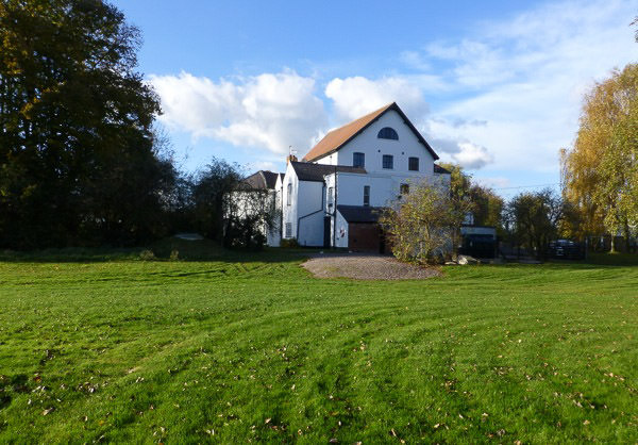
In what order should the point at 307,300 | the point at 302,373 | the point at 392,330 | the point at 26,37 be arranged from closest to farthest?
the point at 302,373
the point at 392,330
the point at 307,300
the point at 26,37

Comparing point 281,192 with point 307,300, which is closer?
point 307,300

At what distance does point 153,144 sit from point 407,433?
37277 mm

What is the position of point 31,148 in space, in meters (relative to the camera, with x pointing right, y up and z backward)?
(-16.81, 4.32, -26.97)

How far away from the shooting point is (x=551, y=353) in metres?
7.46

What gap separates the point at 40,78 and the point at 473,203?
83.2ft

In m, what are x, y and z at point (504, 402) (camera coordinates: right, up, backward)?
(2.22, -2.16, -5.53)

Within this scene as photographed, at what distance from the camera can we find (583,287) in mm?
19891

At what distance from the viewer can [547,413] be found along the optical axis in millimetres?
5262

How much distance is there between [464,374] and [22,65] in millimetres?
27453

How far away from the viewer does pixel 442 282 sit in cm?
2147

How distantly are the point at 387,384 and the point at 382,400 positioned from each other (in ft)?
1.77

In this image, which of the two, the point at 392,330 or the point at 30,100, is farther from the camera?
the point at 30,100

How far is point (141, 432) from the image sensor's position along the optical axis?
4832 millimetres

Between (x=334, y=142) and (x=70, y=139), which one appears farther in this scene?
(x=334, y=142)

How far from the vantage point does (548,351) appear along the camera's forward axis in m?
7.61

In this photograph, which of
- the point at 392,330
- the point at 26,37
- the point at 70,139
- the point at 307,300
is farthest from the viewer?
the point at 70,139

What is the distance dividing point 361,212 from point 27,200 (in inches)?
932

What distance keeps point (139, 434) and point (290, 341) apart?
3.68m

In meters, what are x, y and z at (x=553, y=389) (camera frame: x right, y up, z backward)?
(3.01, -2.14, -5.92)

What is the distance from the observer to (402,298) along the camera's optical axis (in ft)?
45.5

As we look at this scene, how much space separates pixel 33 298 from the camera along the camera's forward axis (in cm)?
1273

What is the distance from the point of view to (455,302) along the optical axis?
515 inches
